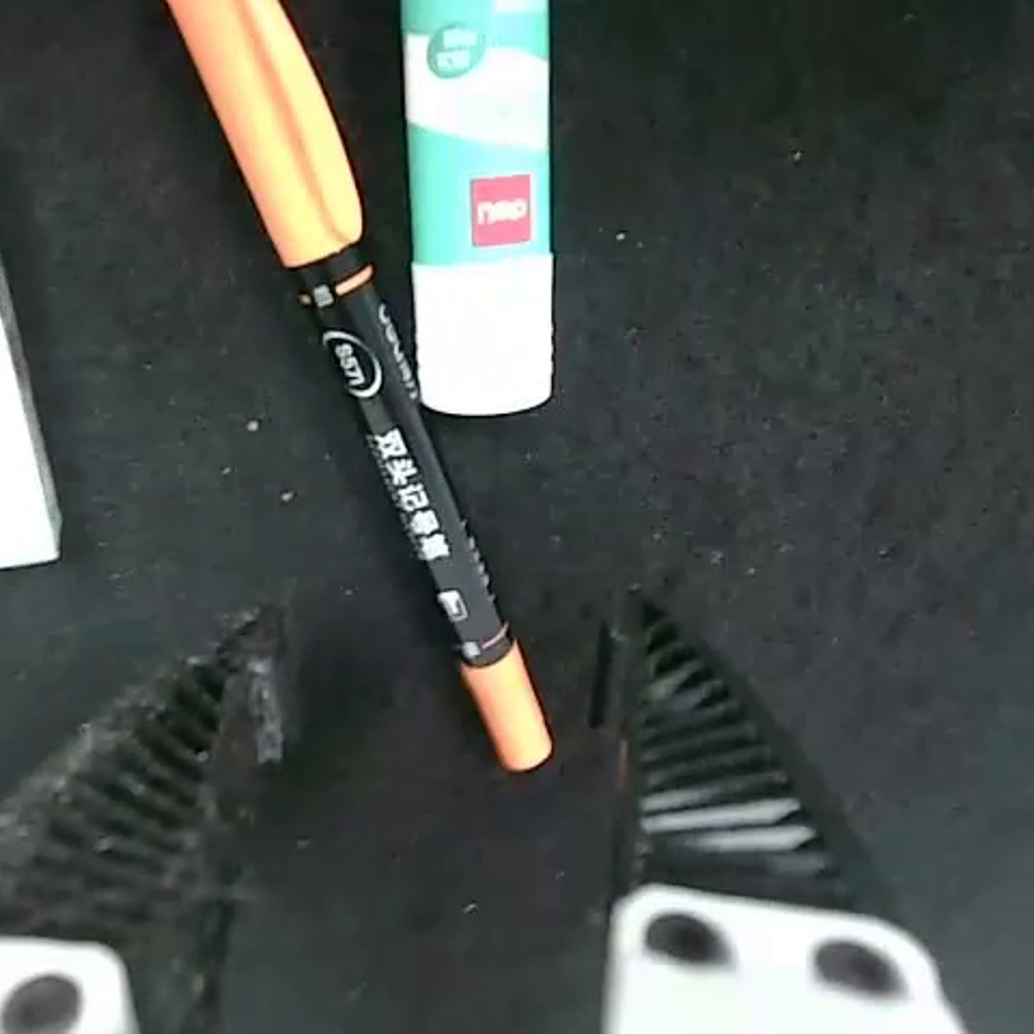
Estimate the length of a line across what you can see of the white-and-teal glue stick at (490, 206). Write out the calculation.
Real size: about 1.9 cm
Edge pixels: (411, 208), (547, 206)
Size in the image = sqrt((547 - 411)^2 + (208 - 206)^2) = 136 px
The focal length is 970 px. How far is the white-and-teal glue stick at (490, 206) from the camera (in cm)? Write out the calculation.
Distance = focal length * real size / size in the image = 970 * 1.9 / 136 = 13.6 cm
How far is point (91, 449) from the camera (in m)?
0.146
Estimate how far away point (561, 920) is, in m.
0.208
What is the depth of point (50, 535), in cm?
13.9
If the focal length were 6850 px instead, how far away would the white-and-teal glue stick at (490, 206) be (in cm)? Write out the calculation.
Distance = focal length * real size / size in the image = 6850 * 1.9 / 136 = 95.7 cm
